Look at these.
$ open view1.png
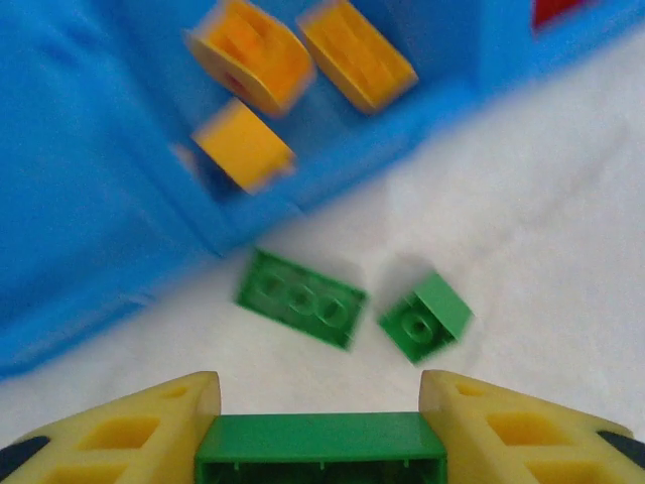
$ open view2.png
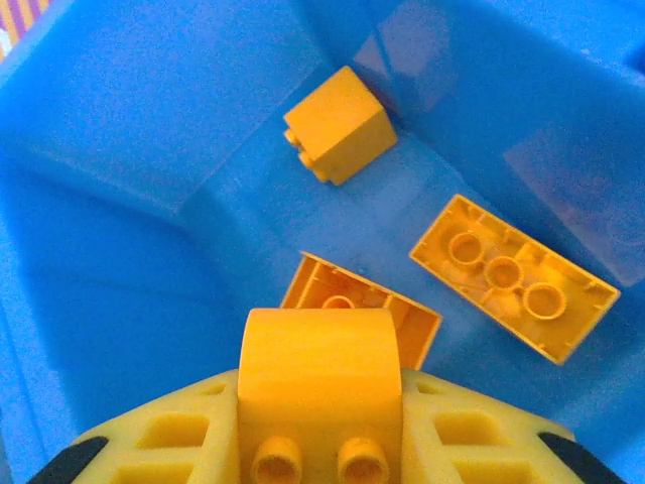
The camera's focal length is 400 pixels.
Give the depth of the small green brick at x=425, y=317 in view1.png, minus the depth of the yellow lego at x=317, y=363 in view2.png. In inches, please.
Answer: 4.6 inches
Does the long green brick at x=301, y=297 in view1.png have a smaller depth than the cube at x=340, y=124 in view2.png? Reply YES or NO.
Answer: NO
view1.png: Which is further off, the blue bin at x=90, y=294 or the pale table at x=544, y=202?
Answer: The pale table
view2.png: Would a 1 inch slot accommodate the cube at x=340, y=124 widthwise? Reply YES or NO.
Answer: NO
